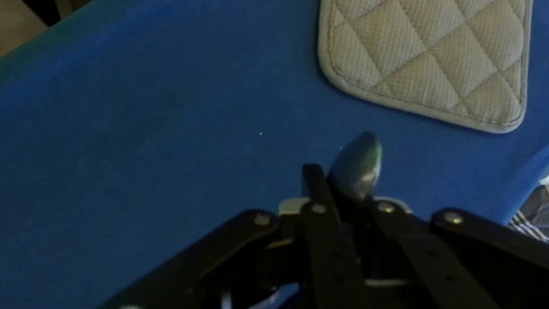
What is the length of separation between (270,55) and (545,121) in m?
0.273

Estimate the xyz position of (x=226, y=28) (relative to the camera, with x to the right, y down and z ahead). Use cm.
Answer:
(-3.5, -9.0, 28.9)

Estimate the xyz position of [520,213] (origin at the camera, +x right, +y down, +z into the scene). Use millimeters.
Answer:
(437, 104, 749)

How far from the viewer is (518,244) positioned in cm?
11.1

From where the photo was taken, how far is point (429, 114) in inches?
13.38

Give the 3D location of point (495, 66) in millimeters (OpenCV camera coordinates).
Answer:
(198, -79, 372)

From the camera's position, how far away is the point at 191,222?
0.267 metres

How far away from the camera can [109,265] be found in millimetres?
247

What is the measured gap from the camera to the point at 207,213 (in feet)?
0.890

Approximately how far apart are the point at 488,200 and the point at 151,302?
335 mm

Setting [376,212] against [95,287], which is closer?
[376,212]

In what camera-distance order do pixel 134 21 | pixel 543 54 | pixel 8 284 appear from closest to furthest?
pixel 8 284, pixel 134 21, pixel 543 54

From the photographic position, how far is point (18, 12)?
3.230 feet

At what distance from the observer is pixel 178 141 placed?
270 millimetres

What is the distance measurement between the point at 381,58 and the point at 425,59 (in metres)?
0.043

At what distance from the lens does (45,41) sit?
0.247 metres

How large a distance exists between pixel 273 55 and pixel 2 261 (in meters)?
0.216

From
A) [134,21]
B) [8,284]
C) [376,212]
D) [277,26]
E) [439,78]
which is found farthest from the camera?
[439,78]

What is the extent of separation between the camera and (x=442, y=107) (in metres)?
0.344

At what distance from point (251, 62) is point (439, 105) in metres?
0.163

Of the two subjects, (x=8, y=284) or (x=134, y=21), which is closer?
(x=8, y=284)

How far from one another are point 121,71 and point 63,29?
0.043 m
